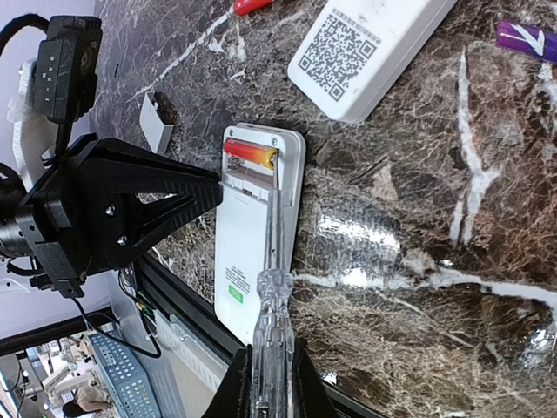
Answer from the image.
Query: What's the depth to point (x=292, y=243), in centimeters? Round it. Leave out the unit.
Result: 16
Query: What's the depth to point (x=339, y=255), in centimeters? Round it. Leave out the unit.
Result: 14
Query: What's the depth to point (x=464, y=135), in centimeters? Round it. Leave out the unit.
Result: 9
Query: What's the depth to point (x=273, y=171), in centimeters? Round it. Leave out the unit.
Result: 14
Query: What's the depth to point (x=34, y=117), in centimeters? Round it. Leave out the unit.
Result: 12
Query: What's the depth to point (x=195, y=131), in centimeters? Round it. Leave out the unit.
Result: 21
